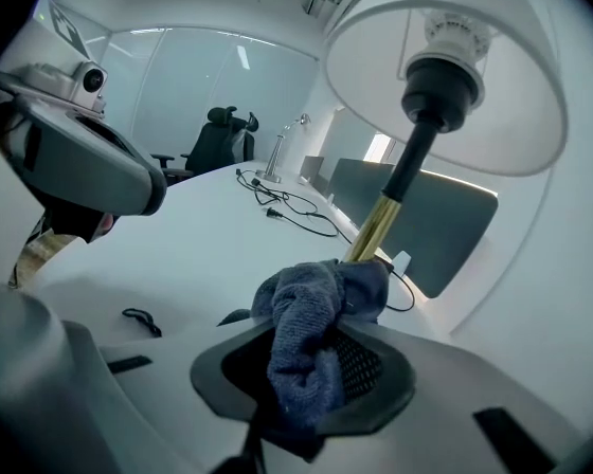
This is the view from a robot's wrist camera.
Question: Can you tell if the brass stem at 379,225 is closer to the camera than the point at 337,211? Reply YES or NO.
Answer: YES

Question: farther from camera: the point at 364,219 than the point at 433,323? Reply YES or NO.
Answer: YES

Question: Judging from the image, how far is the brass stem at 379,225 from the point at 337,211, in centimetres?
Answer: approx. 70.2 centimeters

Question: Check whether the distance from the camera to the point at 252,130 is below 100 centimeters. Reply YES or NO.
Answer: NO

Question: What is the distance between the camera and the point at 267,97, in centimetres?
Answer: approx. 175.9 centimeters

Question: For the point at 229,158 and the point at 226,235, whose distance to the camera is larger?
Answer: the point at 229,158

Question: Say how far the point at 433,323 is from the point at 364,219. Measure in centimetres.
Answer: approx. 39.2 centimeters

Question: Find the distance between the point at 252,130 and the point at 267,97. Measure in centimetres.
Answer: approx. 66.3 centimeters

